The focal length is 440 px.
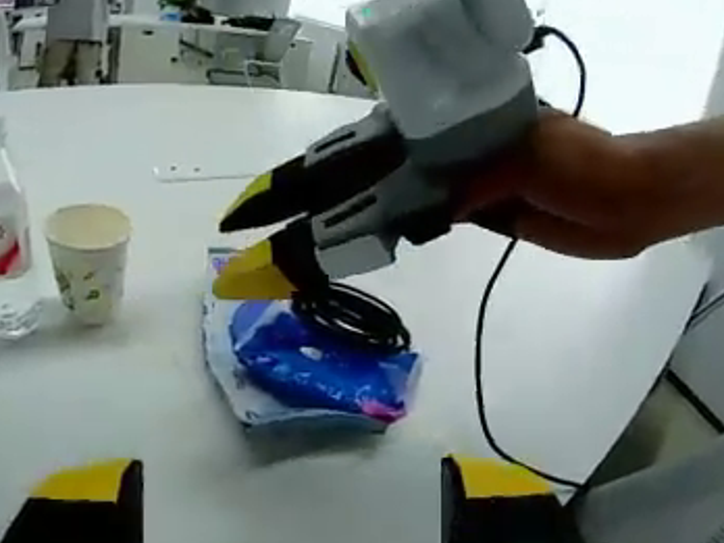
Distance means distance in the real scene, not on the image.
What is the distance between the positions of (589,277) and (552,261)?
0.082 m

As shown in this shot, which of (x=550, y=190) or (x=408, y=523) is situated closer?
(x=550, y=190)

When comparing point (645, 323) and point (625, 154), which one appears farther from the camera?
point (645, 323)

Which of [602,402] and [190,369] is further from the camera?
[602,402]

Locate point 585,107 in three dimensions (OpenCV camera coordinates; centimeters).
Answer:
(138.0, -96.5, 229.0)

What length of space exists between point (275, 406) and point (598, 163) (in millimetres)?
247

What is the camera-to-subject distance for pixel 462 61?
152 millimetres

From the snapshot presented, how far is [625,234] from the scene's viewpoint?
18.2cm

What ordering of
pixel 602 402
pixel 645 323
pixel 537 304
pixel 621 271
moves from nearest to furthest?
1. pixel 602 402
2. pixel 537 304
3. pixel 645 323
4. pixel 621 271

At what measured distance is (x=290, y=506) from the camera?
9.68 inches

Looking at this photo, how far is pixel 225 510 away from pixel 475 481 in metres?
0.195

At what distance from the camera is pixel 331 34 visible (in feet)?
12.092

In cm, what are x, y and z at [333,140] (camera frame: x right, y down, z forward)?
(-1.5, -7.5, 24.6)

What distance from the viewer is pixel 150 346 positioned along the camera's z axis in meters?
0.314

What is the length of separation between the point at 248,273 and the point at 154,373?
0.146 metres

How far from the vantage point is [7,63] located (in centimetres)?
172.2

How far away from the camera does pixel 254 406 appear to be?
28.2 centimetres

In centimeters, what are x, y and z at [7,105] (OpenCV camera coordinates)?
(-73.3, -36.3, 66.1)

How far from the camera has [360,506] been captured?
261mm

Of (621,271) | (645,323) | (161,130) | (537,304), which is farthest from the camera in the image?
(621,271)

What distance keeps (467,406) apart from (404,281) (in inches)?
7.02

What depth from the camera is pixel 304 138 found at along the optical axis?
851 millimetres

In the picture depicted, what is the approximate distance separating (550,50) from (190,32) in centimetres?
269.8
